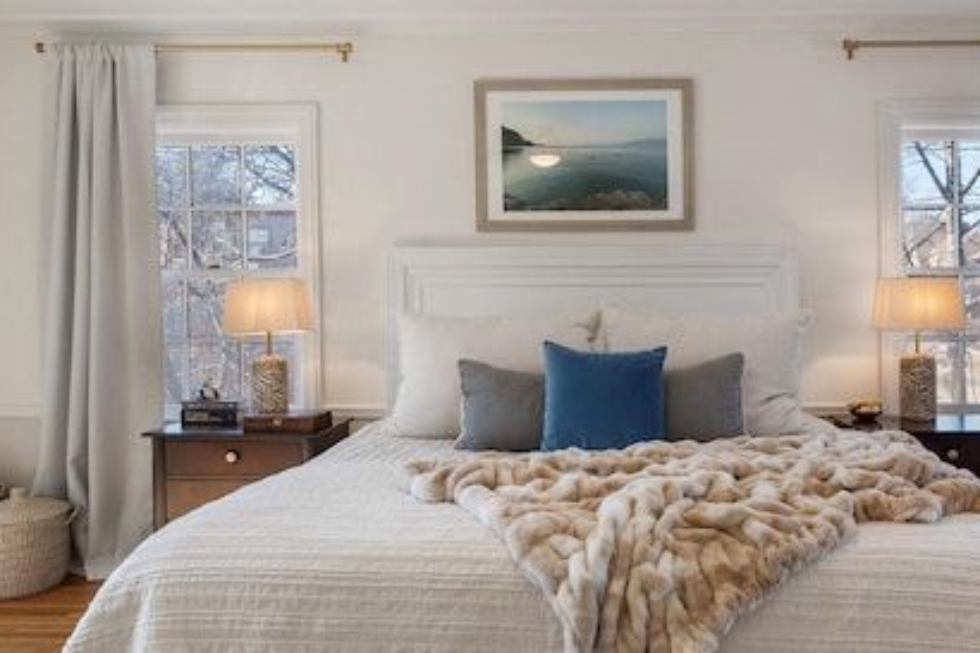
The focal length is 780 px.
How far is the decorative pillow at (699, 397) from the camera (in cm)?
262.1
